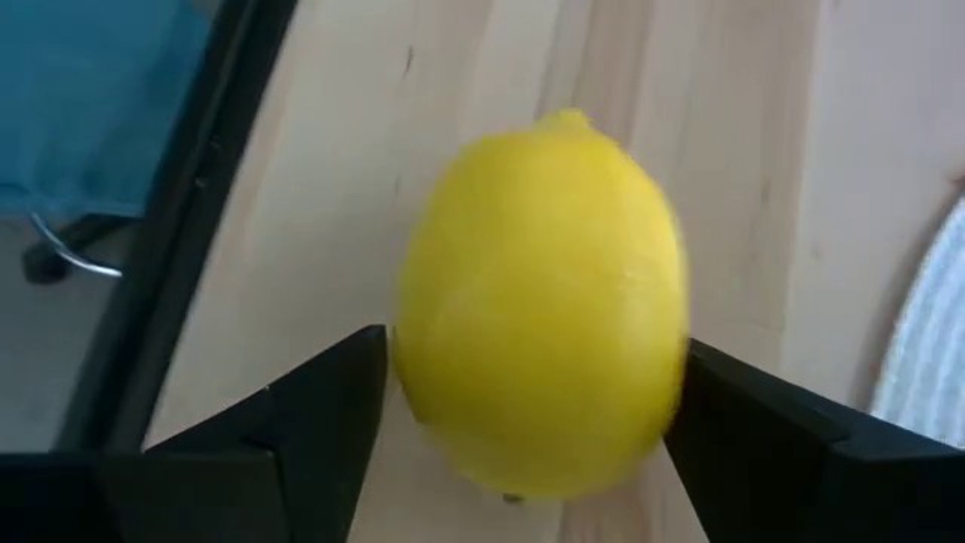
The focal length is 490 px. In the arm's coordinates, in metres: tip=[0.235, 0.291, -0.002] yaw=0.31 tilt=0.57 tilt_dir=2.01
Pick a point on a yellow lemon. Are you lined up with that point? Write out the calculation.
Yellow lemon: at (542, 303)
Spot straight below the gripper: (529, 356)
Offset right in the picture ≈ 0.001 m
Offset up in the picture ≈ 0.007 m
Picture right, in the arm's axes = (cos(yaw), sin(yaw)) = (cos(0.31), sin(0.31)) = (0.952, 0.305)
Picture up, in the arm's axes = (-sin(yaw), cos(yaw)) = (-0.305, 0.952)
Move = offset right × picture right + offset up × picture up = 0.001 × (0.952, 0.305) + 0.007 × (-0.305, 0.952) = (-0.001, 0.007) m
Target = tip + move = (0.235, 0.291) + (-0.001, 0.007) = (0.234, 0.298) m
Length of the move = √((-0.001)² + 0.007²) = 0.007 m
Lined up (within 0.02 m)? 0.007 < 0.02, so yes
